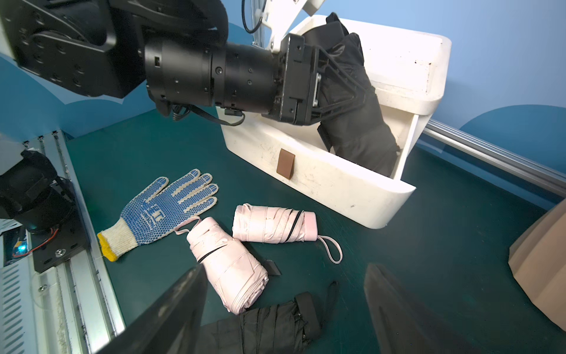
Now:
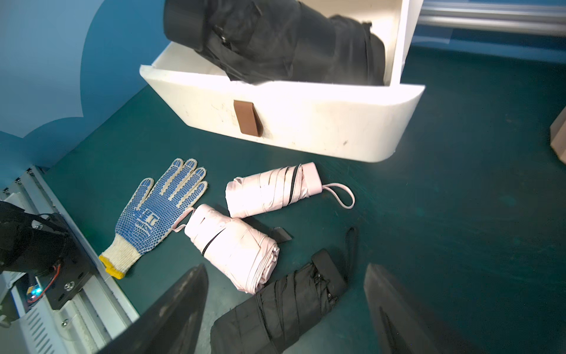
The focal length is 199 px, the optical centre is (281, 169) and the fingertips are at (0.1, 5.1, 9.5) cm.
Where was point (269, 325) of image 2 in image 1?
[246, 347]
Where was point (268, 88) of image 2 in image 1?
[312, 150]
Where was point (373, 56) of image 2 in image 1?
[385, 152]
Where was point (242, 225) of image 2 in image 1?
[242, 247]
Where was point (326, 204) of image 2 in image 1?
[316, 253]
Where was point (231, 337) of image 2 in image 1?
[209, 347]
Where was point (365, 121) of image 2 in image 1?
[371, 196]
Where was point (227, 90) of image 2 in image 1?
[279, 140]
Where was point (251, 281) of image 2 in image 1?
[238, 301]
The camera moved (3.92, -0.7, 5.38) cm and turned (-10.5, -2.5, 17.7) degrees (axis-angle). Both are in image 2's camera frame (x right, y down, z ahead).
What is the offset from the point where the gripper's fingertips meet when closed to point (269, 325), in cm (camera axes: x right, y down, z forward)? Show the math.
Match in image 1: (246, 347)
Lens distortion: small
Without the rotation = (246, 347) rotated by (10.5, 2.5, -17.7) degrees = (302, 291)
Shift in y = 291 - 325 = -34 px
Pixels from centre = 291 - 169 = 122 px
Depth = (focal length · move down - pixels from centre · move ahead) / shift = (199 · (-0.7) - 122 · 5.38) / (-34) = (-139.3 - 656.36) / (-34) = -795.66 / (-34) = 23.4 cm
Right of the camera ≈ -1.4 cm
Down from the camera ≈ 17.2 cm
Offset = (right, down, depth) - fingertips = (-1.4, 17.2, 23.4) - (0.1, 5.1, 9.5) = (-1.5, 12.1, 13.9) cm
Between the fingers? no
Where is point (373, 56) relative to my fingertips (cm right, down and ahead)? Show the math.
Match in image 1: (385, 152)
Lens distortion: small, but non-square pixels can throw off triangulation
Depth by eye ≈ 19.5 cm
Right of the camera ≈ 9.1 cm
Down from the camera ≈ -10.4 cm
Offset = (right, down, depth) - fingertips = (9.1, -10.4, 19.5) - (0.1, 5.1, 9.5) = (9.0, -15.5, 10.0) cm
Between the fingers? no
